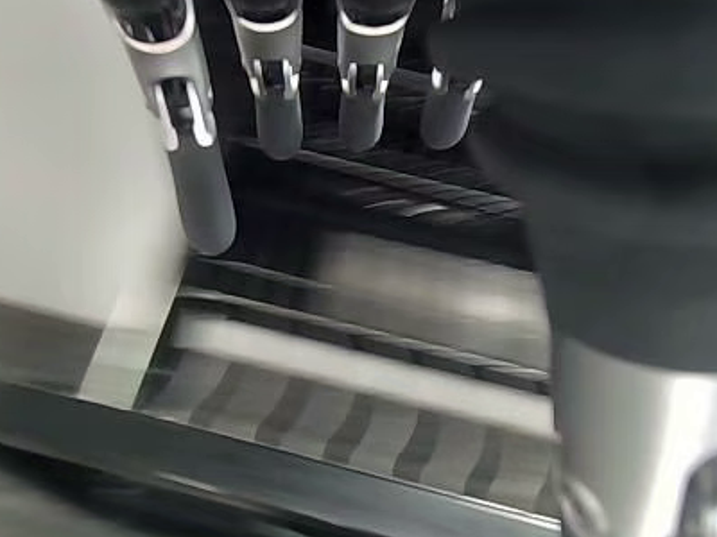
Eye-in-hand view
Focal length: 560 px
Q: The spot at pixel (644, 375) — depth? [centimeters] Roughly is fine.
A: 6
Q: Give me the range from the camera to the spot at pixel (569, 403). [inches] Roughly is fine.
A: 3
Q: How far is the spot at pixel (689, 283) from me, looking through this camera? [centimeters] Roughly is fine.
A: 5
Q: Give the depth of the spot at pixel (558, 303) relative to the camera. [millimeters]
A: 64
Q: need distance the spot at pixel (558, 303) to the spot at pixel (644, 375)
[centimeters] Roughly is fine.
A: 1
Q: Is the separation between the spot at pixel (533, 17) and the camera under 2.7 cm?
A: No
